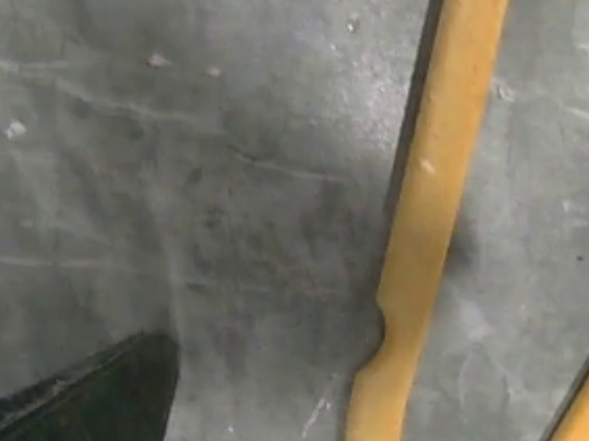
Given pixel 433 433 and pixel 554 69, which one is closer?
pixel 554 69

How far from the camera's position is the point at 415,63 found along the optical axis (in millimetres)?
153

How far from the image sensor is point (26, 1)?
0.134m

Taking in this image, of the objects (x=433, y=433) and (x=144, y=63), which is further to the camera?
(x=433, y=433)

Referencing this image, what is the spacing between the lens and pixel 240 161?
150mm

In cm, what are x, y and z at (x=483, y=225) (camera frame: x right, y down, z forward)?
(4.0, 0.1, 16.8)

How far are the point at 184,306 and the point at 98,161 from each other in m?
0.031

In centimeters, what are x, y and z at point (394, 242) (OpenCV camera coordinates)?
(2.0, 0.4, 16.2)

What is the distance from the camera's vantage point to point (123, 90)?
141 millimetres

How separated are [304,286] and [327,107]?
3.5 cm

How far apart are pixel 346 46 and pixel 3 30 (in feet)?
0.183

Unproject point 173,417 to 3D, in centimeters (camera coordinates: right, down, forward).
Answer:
(-2.3, 3.8, 16.2)

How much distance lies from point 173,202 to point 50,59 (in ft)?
0.101

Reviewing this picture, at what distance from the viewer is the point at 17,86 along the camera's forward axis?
0.137 metres

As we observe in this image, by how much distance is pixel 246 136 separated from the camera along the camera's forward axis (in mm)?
149

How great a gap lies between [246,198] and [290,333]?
0.030m

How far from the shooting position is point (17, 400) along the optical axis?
11.3 cm

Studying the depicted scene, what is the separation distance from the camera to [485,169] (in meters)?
0.165

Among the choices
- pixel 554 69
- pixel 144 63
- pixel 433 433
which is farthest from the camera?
pixel 433 433

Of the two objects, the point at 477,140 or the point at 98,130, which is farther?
the point at 477,140

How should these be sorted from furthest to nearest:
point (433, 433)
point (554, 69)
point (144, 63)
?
point (433, 433), point (554, 69), point (144, 63)

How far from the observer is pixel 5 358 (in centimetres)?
15.0

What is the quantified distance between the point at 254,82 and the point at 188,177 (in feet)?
0.067
